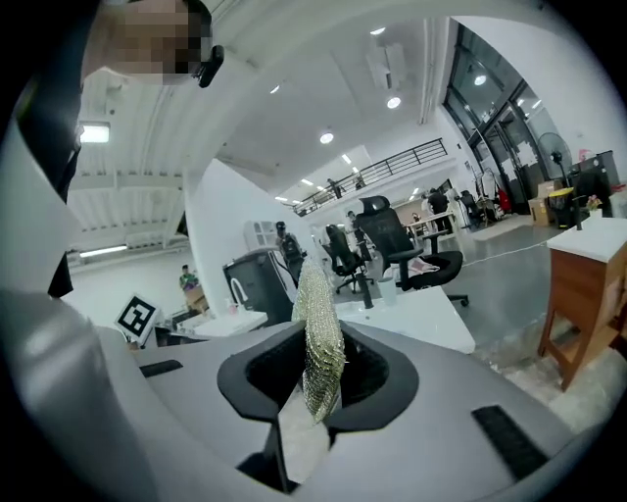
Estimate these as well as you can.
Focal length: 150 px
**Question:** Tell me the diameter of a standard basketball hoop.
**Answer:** A standard basketball hoop has an inside diameter of 18 inches, or about 46 centimetres.

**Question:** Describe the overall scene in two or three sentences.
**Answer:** A wide fisheye view shows a bright, high-ceilinged workspace with white walls, desks and black office chairs. A gripper in the foreground holds a shiny, textured item, and a few people are visible around the room. An upper level with a railing and tall windows can be seen in the background.

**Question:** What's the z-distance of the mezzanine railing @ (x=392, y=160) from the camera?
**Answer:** 4.62 m.

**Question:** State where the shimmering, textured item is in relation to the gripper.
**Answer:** The shimmering, textured item is held between the gripper's dark jaws.

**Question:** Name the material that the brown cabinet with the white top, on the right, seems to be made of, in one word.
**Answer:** Wood

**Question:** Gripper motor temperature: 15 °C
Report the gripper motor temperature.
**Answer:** The gripper motor temperature is 15 °C.

